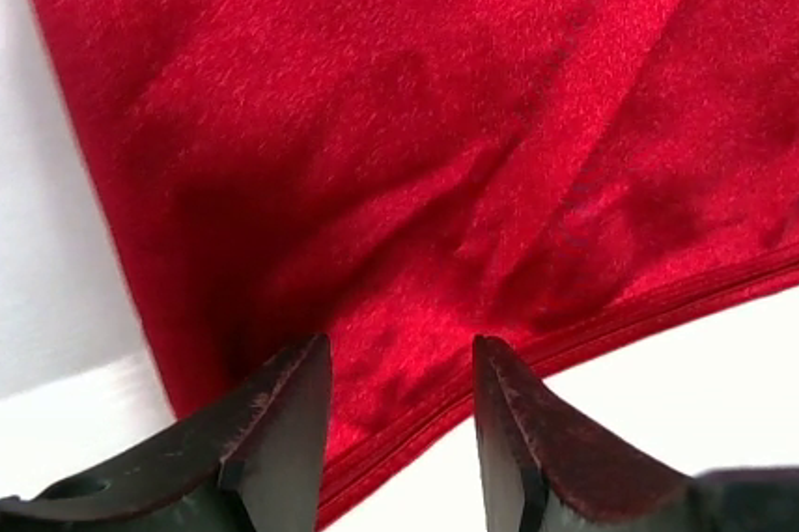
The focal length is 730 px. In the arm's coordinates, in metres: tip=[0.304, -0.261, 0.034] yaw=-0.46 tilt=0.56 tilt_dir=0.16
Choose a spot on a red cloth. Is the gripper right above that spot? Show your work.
Red cloth: pixel (559, 81)
Spot straight below the gripper: (368, 306)
Error right in the image ≈ 0.048 m
Error up in the image ≈ 0.043 m
Image right, in the arm's axes = (cos(yaw), sin(yaw)) = (cos(-0.46), sin(-0.46)) = (0.896, -0.444)
Image up, in the arm's axes = (-sin(yaw), cos(yaw)) = (0.444, 0.896)
Move = error right · image right + error up · image up = 0.048 · (0.896, -0.444) + 0.043 · (0.444, 0.896) = (0.062, 0.017) m
Target = tip + move = (0.304, -0.261) + (0.062, 0.017) = (0.366, -0.244) m
Distance to move = √(0.062² + 0.017²) = 0.064 m
Lined up (within 0.02 m)? 0.064 ≥ 0.02, so no
